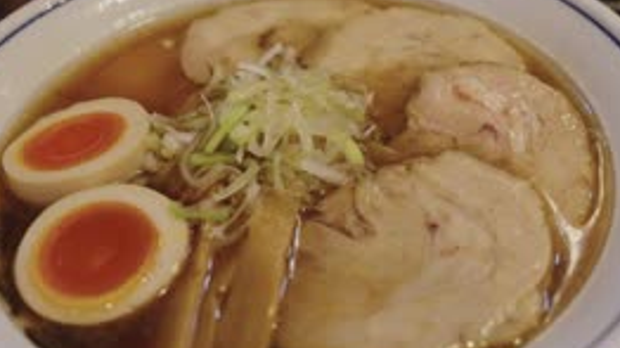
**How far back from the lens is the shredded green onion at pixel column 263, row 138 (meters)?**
Approximately 0.312 meters.

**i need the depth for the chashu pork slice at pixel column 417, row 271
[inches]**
Roughly 11.0 inches.

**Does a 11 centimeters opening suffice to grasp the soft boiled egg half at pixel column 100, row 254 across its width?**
yep

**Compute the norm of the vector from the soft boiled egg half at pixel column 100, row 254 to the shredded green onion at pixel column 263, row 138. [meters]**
Approximately 0.058 meters.

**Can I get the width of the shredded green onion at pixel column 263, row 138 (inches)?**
2.4 inches

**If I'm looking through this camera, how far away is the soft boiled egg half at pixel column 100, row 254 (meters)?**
The depth is 0.288 meters.

